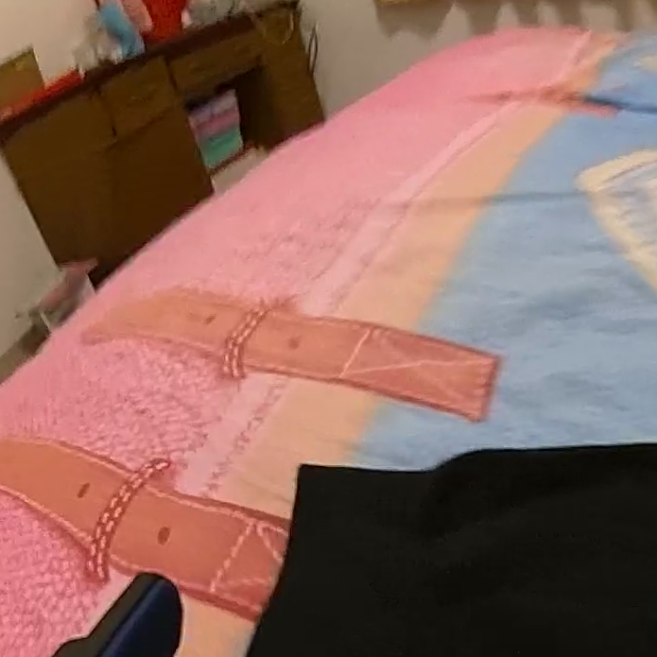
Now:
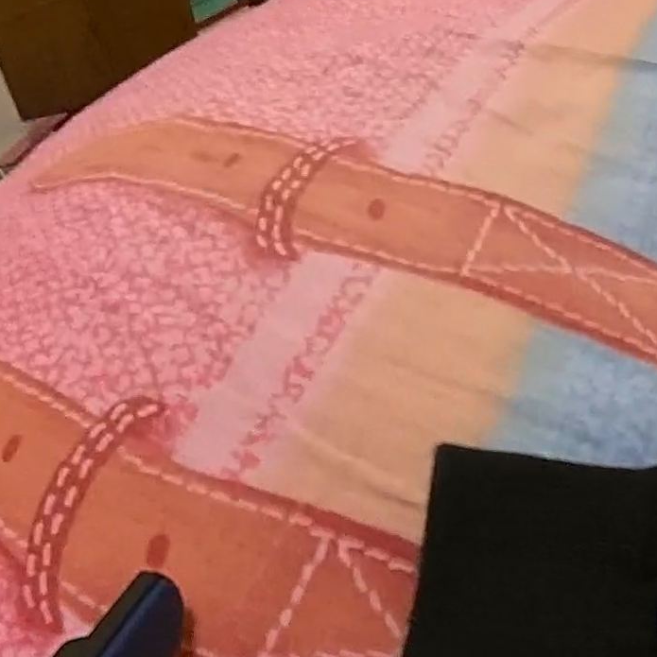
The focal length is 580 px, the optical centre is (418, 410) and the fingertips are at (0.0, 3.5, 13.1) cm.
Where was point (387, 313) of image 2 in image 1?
[294, 404]
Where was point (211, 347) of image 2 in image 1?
[196, 430]
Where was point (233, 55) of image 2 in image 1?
[212, 238]
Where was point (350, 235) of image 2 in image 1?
[276, 361]
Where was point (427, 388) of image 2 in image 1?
[314, 443]
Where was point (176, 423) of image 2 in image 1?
[176, 471]
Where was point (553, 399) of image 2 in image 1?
[386, 442]
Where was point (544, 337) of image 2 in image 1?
[387, 408]
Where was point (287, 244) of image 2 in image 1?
[240, 369]
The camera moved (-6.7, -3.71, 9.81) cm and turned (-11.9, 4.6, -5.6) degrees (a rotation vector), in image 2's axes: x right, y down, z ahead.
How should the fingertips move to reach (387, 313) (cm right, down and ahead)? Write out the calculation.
Same point in image 1: (294, 404)
Lens distortion: small
Without the rotation = (294, 404) rotated by (11.9, -4.6, 5.6) degrees = (248, 265)
Disparity in x = 248 − 387 = -139 px
Pixels from centre = 248 − 418 = -170 px
Depth = (focal length × move right − pixels from centre × move ahead) / disparity = (580 × (-6.7) − (-170) × 9.81) / (-139) = (-3886 − (-1667.7)) / (-139) = -2218.3 / (-139) = 16.0 cm
Right of the camera = (x − centre x) × depth / focal length = (387 − 418) × 16.0 / 580 = -0.9 cm
Down from the camera = (y − centre y) × depth / focal length = (313 − 410) × 16.0 / 580 = -2.7 cm
Offset = (right, down, depth) − fingertips = (-0.9, -2.7, 16.0) − (0.0, 3.5, 13.1) = (-0.9, -6.2, 2.9) cm
Between the fingers? no
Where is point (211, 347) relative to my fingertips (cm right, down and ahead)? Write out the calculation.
Same point in image 1: (196, 430)
Lens distortion: too large to triangulate
Estimated depth ≈ 14.7 cm
Right of the camera ≈ -5.5 cm
Down from the camera ≈ -1.7 cm
Offset = (right, down, depth) − fingertips = (-5.5, -1.7, 14.7) − (0.0, 3.5, 13.1) = (-5.5, -5.2, 1.6) cm
Between the fingers? no
